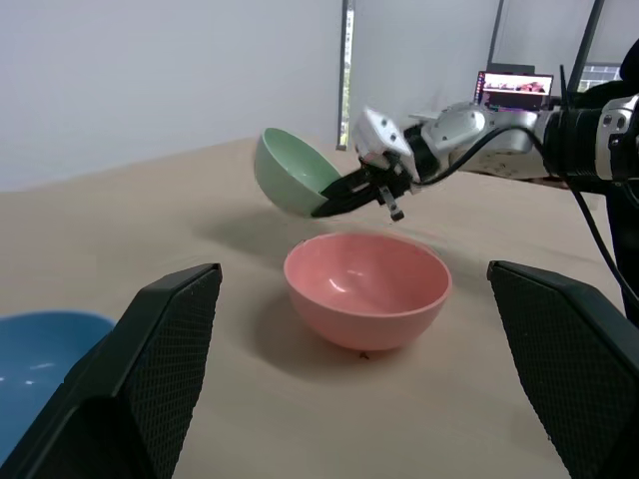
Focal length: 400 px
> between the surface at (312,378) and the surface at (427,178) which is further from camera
the surface at (427,178)
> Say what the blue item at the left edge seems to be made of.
It seems to be made of smooth, glossy plastic or a similar material.
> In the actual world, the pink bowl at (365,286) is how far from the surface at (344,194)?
about 10.1 centimetres
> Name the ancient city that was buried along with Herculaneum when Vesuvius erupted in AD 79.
The city was Pompeii.
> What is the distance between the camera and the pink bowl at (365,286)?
about 36.1 centimetres
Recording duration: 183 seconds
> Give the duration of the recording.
183 seconds
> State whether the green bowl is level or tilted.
Tilted, held up by a robot gripper
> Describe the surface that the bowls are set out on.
It is a plain, light beige tabletop.
